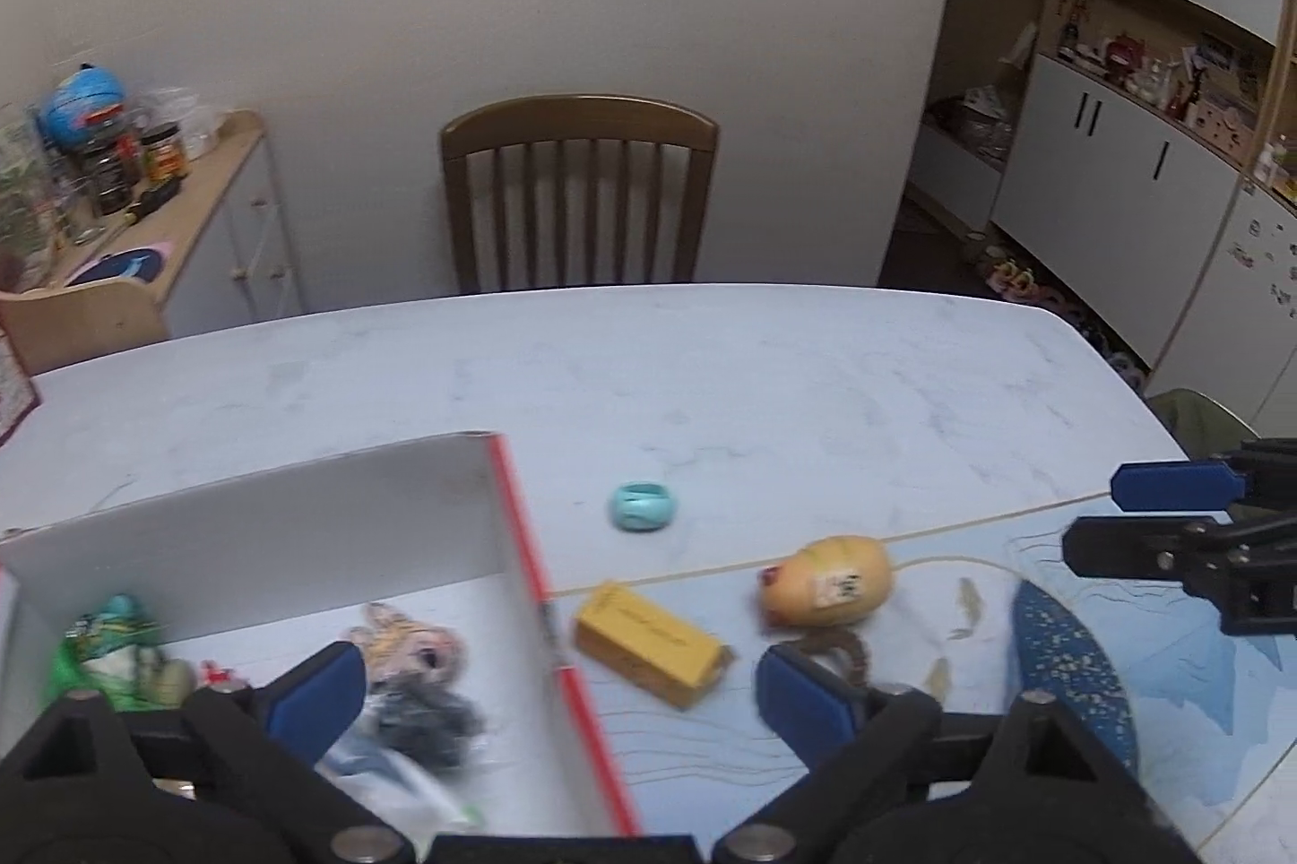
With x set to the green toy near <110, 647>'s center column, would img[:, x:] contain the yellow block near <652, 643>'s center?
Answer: yes
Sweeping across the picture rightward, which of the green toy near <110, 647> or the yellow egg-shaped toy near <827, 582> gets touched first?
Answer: the green toy
